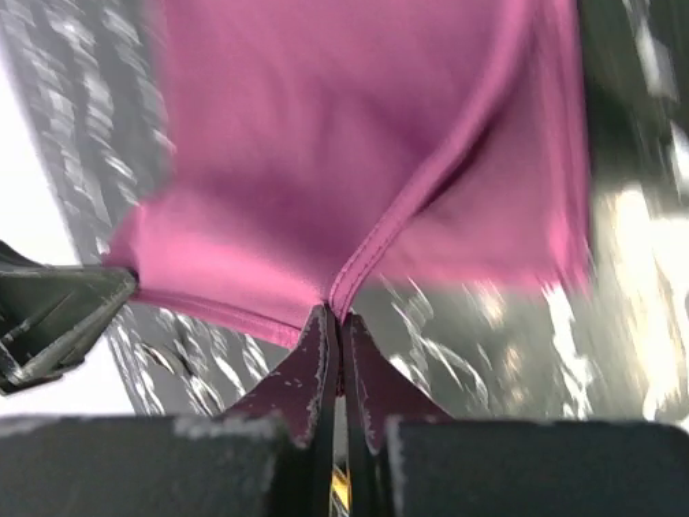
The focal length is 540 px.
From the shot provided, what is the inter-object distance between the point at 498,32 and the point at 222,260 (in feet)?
0.531

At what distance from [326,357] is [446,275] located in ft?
0.487

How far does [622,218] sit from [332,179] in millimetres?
137

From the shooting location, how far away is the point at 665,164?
0.550 ft

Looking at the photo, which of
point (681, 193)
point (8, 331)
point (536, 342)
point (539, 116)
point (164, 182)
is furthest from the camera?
point (164, 182)

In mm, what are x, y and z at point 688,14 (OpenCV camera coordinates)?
(99, -70, 151)

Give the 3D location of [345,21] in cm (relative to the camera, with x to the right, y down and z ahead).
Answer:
(0.0, -10.7, 23.9)

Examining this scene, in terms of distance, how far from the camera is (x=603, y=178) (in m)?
0.183

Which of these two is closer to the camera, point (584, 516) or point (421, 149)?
point (584, 516)

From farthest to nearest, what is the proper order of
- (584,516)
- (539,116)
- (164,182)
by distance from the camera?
1. (164,182)
2. (539,116)
3. (584,516)

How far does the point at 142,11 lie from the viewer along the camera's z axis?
36.5cm

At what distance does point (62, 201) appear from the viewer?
2.099ft

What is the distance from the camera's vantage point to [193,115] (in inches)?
14.18

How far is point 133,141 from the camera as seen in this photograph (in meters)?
0.444

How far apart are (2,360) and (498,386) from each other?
26.8 centimetres

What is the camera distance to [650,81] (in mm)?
163

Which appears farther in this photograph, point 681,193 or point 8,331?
point 8,331

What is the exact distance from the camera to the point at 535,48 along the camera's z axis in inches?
7.18

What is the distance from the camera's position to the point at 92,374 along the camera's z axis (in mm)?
731

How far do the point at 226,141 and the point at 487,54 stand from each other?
0.623 ft

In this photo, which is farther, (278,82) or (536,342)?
(278,82)

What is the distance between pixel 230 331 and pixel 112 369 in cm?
37.6

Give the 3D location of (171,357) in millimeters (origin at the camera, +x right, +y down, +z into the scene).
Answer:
(-175, 100, 543)
